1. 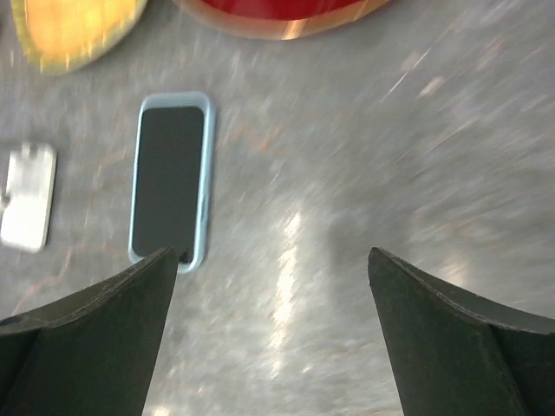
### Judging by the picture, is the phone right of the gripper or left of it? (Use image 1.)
left

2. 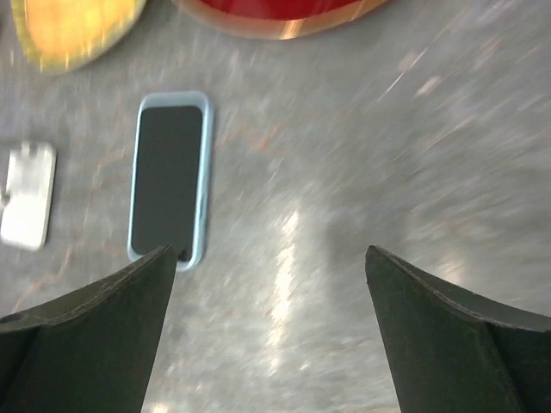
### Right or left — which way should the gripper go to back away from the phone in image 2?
right

